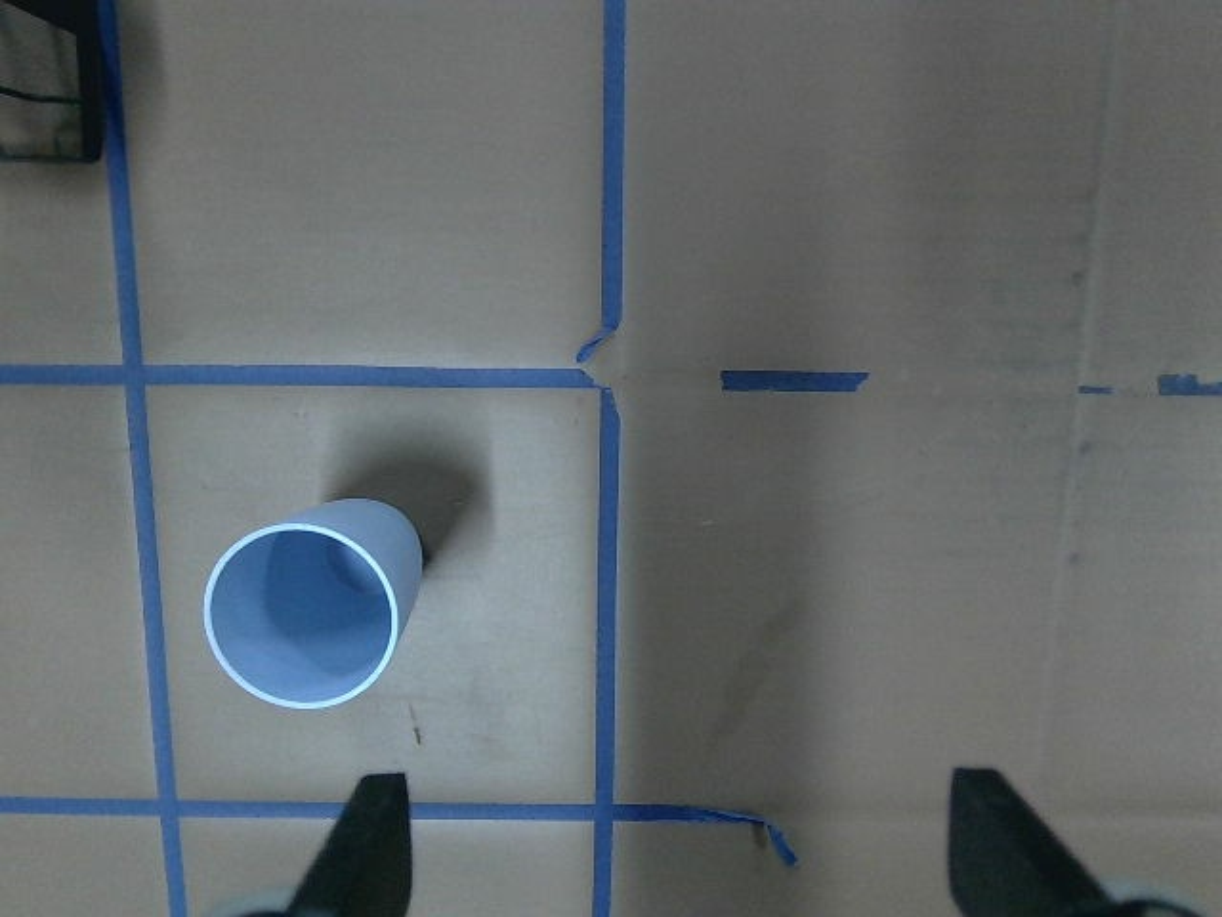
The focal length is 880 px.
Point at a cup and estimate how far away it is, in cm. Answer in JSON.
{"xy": [312, 597], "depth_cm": 44.0}
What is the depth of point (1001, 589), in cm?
46.6
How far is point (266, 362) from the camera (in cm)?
44.5
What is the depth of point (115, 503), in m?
0.457
